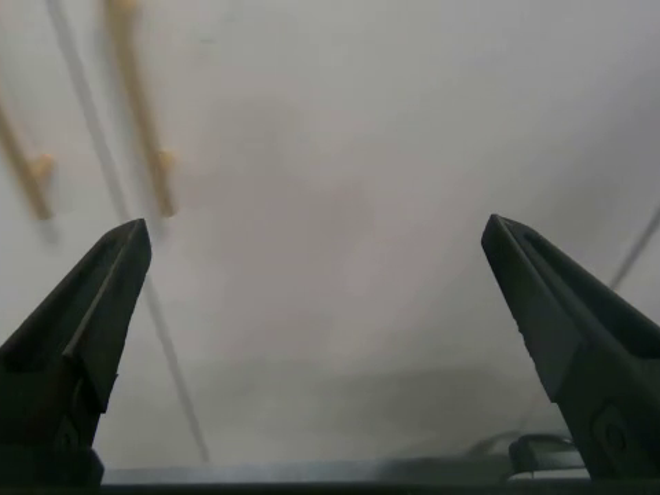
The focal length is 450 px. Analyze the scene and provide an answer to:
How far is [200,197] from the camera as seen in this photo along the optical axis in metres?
0.268

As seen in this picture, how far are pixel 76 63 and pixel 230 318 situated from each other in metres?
0.214

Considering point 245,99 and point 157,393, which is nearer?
point 245,99

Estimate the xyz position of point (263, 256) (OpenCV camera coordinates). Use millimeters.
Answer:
(-47, 6, 310)

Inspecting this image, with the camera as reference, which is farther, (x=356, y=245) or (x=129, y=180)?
(x=356, y=245)

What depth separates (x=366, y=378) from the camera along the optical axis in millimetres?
450

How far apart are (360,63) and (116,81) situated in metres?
0.122

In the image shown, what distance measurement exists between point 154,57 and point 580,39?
21.0 centimetres

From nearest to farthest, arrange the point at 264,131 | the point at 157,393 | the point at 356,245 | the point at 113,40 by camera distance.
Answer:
the point at 113,40 → the point at 264,131 → the point at 356,245 → the point at 157,393

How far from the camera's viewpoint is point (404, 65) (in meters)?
0.228

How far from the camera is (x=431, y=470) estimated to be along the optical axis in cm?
66.6

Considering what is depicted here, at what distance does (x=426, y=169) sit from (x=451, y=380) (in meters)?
0.276

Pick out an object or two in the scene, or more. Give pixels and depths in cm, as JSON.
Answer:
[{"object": "cabinet doors", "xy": [329, 165], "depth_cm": 26.5}]

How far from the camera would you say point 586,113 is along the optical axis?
0.263m

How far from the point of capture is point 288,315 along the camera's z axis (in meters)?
0.362

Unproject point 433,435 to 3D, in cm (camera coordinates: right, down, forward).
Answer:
(13.0, 23.8, 57.5)

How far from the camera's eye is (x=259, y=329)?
1.212 feet

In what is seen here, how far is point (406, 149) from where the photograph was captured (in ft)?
0.866
